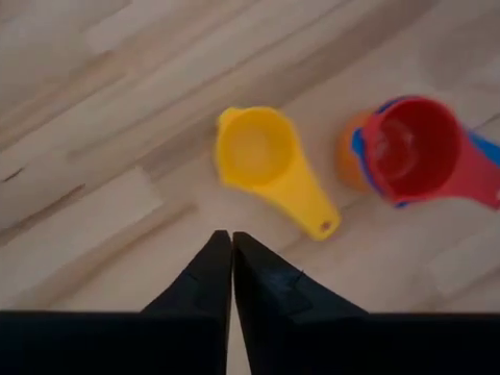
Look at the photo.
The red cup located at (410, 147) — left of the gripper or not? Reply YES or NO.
NO.

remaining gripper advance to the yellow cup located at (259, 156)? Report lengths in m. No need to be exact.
0.19

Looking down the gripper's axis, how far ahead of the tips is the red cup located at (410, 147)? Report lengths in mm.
184

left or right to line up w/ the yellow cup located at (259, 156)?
right

